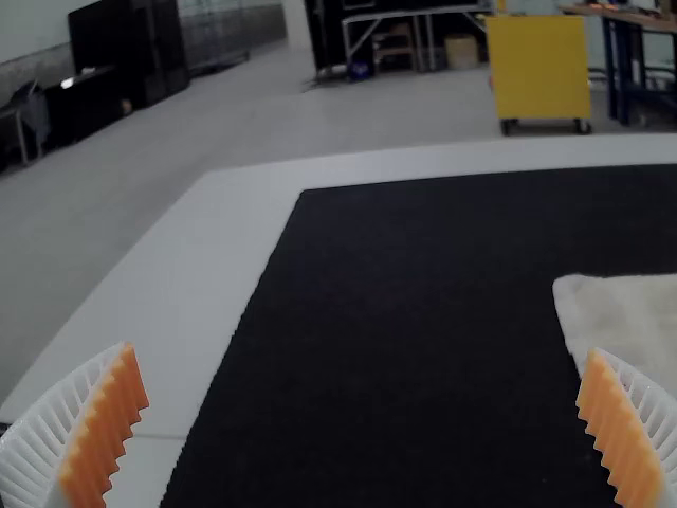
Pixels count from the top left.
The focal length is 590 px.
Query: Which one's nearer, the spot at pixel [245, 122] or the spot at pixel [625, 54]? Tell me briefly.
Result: The spot at pixel [625, 54] is closest.
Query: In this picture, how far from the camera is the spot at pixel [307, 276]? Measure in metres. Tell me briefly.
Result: Maybe 0.63 m.
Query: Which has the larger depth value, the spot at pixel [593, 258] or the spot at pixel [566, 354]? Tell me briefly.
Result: Probably the spot at pixel [593, 258].
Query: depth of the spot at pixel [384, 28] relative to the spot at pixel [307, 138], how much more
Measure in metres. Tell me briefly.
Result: It's 1.82 m deeper.
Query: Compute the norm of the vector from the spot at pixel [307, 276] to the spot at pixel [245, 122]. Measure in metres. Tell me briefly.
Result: approx 4.76 m
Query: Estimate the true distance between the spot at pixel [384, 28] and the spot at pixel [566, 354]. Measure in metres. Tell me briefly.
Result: About 6.30 m.
